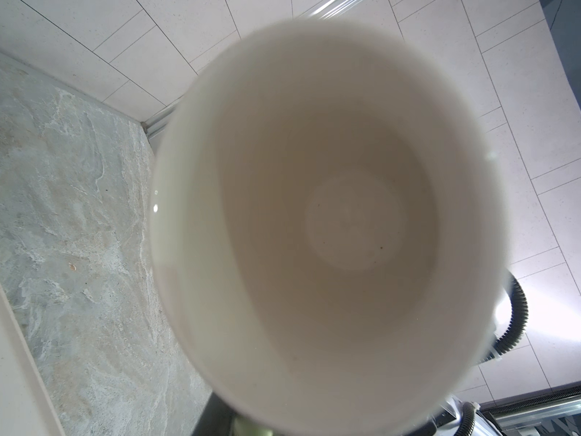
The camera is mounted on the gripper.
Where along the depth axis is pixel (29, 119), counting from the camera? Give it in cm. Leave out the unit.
31.6
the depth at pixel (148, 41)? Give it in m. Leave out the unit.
0.463
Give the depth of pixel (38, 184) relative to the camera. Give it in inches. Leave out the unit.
11.5
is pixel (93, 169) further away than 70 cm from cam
No.
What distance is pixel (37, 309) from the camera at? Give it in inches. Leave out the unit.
9.2
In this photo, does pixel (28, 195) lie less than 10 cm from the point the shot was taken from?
No.
